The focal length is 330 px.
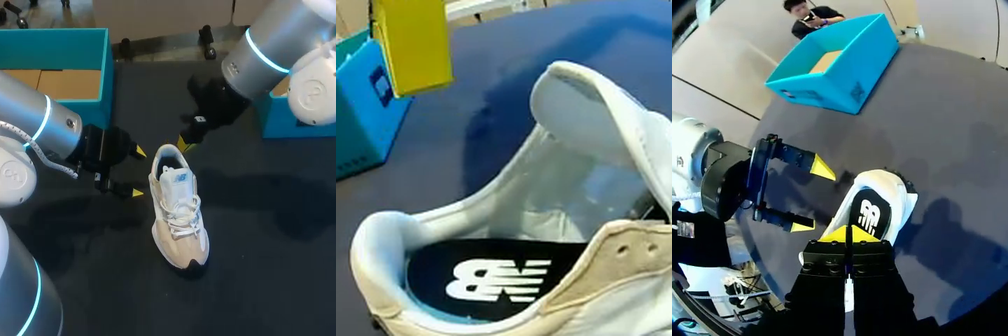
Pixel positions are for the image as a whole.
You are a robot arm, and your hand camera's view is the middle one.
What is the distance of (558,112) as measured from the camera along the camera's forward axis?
0.467 ft

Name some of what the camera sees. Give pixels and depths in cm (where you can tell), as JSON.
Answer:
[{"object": "tongue", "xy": [606, 109]}, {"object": "dark insole", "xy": [483, 279], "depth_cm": 15.8}]

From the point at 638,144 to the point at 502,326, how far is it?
0.087 metres

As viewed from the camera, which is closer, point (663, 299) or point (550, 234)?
point (663, 299)

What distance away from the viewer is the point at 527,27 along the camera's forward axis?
0.746m

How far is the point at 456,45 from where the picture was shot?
77.1 cm

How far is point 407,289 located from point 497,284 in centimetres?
4.5

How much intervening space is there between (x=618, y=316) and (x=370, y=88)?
1.364 ft

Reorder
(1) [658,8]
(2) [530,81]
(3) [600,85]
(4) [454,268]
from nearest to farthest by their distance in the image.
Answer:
(3) [600,85] → (4) [454,268] → (2) [530,81] → (1) [658,8]

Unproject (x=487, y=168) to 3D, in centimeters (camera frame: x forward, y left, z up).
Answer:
(34.5, 1.8, 0.0)

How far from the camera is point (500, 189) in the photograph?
17.7 cm

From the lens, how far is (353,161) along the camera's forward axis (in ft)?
1.346

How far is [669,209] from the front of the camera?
11.4 centimetres

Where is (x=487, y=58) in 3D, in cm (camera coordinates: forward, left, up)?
(62.4, 3.5, 21.9)

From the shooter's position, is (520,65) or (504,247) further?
(520,65)

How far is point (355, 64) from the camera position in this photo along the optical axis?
1.274 feet

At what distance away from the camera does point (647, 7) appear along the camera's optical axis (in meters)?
0.738

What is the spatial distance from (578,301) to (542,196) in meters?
0.072
